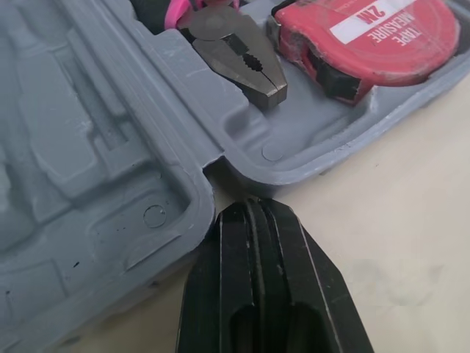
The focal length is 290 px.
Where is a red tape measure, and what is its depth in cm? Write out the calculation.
Position in the image: (370, 40)
Endpoints: (280, 52), (454, 52)
Size in pixels = 454 - 280 = 174 px
Real size ≈ 6.5 cm
Depth = focal length * real size / size in pixels = 290 * 6.5 / 174 = 10.8 cm
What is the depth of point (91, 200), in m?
0.096
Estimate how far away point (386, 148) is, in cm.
11.3
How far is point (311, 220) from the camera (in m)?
0.101
